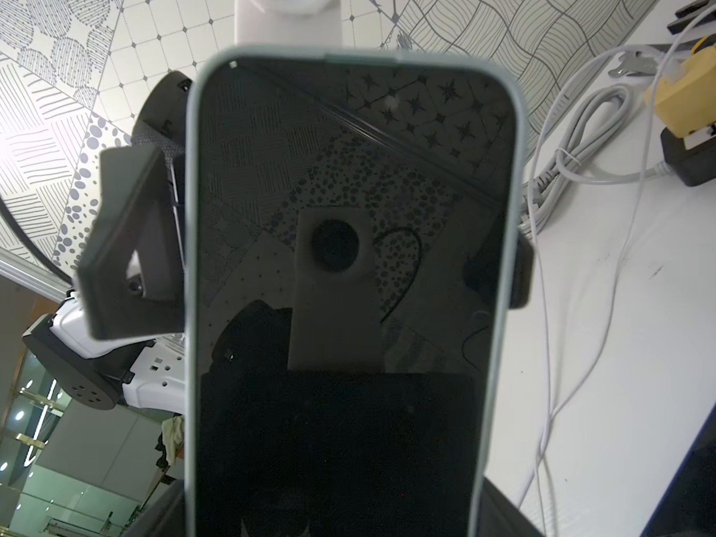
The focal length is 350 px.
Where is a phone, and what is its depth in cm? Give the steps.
Location: (353, 161)
Edges: (187, 330), (499, 338)
Span in the image = sqrt((499 - 187)^2 + (338 - 330)^2) = 312 px
Physical span ≈ 7.6 cm
Distance from the camera = focal length * physical span / span in the image = 350 * 7.6 / 312 = 8.5 cm
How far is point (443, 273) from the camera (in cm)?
8.4
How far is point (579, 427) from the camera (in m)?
0.286
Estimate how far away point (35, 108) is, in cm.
56.9
